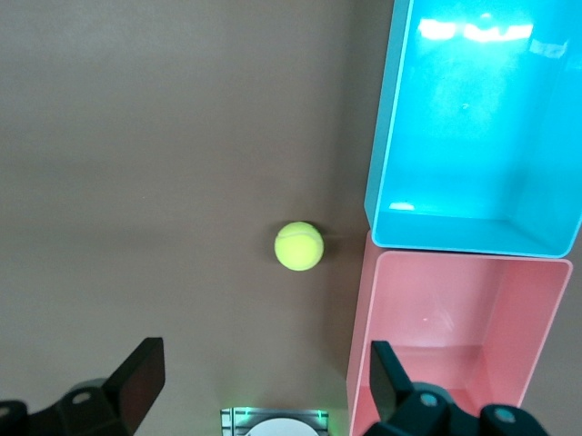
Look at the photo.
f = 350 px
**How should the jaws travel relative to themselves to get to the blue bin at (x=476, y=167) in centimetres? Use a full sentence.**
Along the gripper's own axes, the blue bin is offset from the fingertips by 26.5 cm to the right, 9.4 cm up and 32.8 cm forward.

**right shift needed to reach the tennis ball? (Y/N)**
Y.

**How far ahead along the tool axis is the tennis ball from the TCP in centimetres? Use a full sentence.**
In the gripper's forward direction, the gap from the tips to the tennis ball measures 30.5 cm.

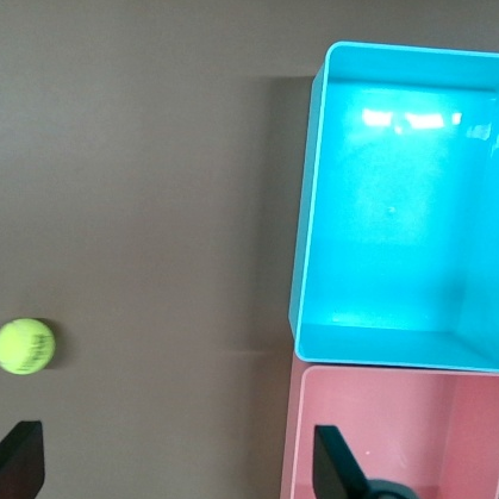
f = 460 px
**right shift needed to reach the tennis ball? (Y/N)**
N.

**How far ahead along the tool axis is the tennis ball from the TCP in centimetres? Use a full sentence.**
In the gripper's forward direction, the gap from the tips to the tennis ball measures 36.9 cm.

